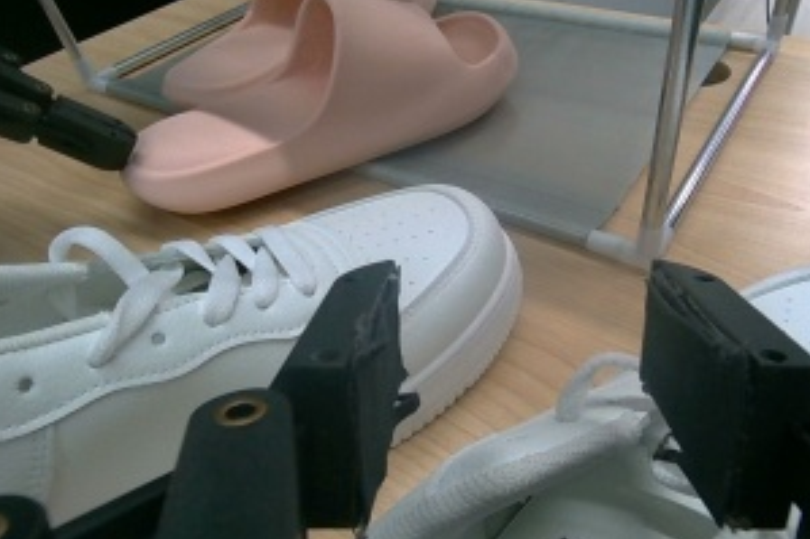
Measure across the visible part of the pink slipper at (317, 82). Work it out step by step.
True span ≈ 24.0 cm
Endpoints: (136, 147), (493, 20)
Apparent span = sqrt((493 - 136)^2 + (147 - 20)^2) = 379 px
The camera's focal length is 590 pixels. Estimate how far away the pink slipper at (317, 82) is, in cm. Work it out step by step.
Depth = focal length * true span / apparent span = 590 * 24.0 / 379 = 37.4 cm
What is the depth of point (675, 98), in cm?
22.4
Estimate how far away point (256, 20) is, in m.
0.469
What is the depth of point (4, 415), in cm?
13.8
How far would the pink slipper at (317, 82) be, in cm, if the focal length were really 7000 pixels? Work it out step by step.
Depth = focal length * true span / apparent span = 7000 * 24.0 / 379 = 443.3 cm
